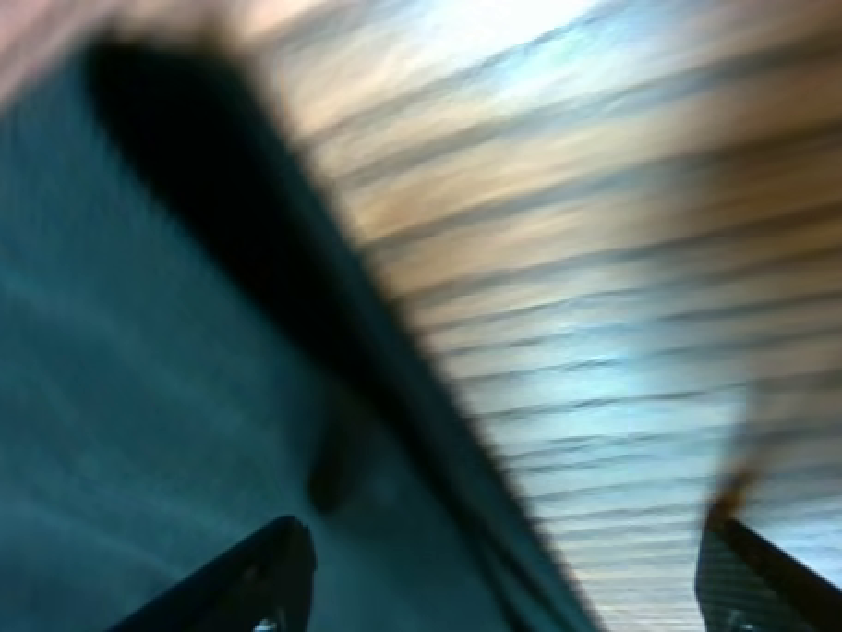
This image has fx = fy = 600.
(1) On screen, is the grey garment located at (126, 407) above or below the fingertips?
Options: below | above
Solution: above
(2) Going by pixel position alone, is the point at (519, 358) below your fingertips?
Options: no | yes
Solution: no
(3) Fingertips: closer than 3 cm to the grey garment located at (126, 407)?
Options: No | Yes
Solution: No
